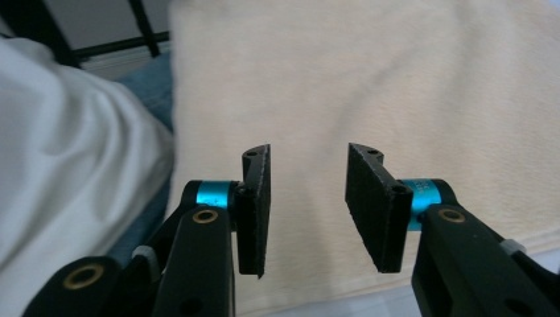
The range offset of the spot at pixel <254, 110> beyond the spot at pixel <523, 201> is 2 inches.
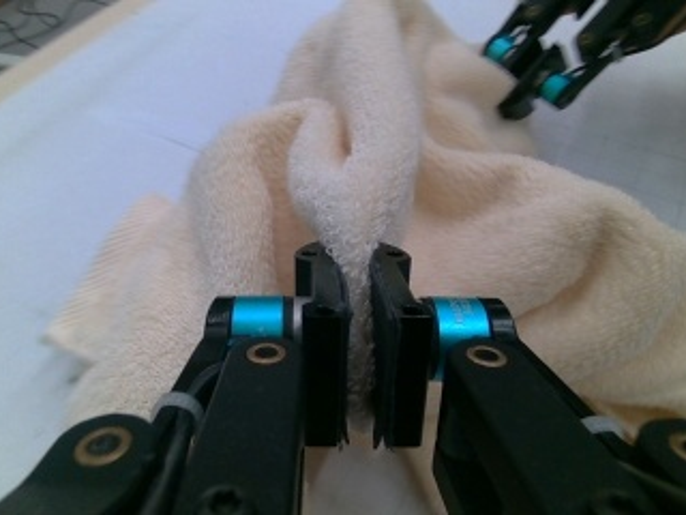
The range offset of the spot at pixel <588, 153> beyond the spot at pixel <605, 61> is 3 inches.
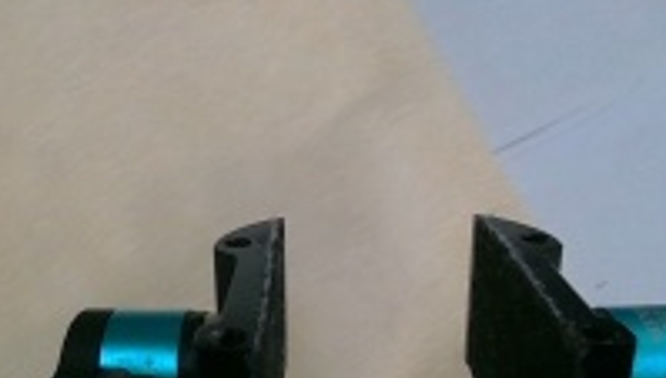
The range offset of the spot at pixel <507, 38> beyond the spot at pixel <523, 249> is 8 inches.
